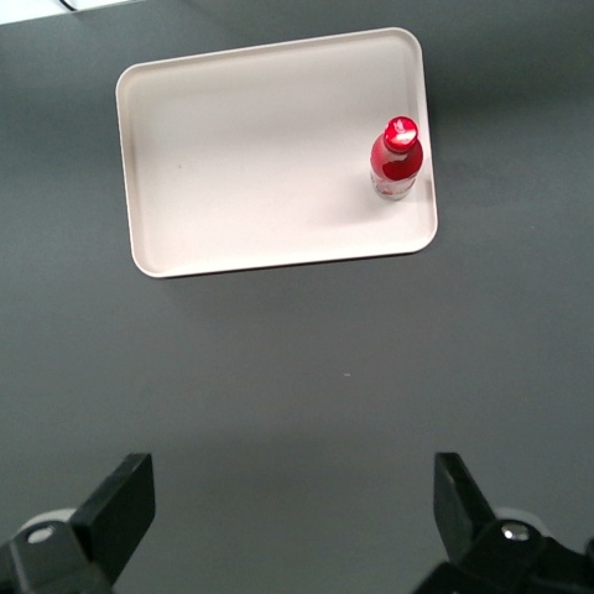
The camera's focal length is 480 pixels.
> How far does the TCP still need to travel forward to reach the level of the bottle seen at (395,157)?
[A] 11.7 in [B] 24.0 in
A
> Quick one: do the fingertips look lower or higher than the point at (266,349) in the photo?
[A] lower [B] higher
A
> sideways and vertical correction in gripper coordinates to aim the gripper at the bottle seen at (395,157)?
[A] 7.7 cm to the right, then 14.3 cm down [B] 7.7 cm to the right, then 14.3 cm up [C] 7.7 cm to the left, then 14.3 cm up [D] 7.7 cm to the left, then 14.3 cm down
B
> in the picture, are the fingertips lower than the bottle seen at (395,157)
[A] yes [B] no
A
